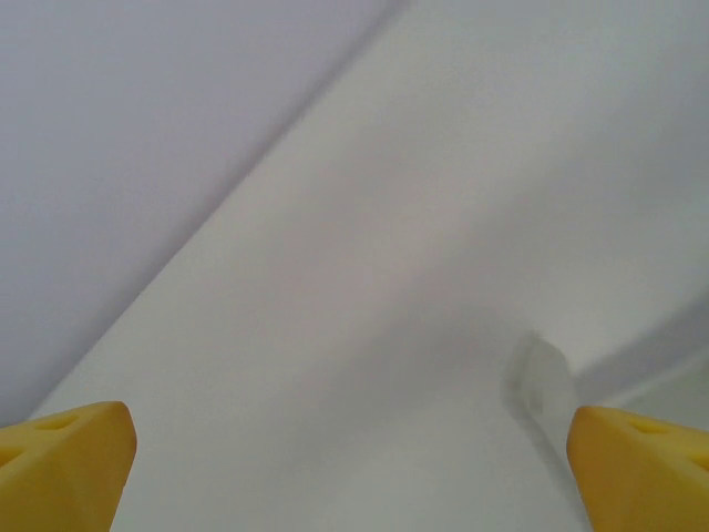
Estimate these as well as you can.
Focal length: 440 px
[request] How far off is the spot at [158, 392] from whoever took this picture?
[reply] 46.5 cm
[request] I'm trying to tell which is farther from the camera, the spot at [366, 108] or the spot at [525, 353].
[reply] the spot at [366, 108]
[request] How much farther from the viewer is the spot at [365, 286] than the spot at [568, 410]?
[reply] 11.0 cm
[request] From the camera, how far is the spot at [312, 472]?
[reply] 35.1 cm
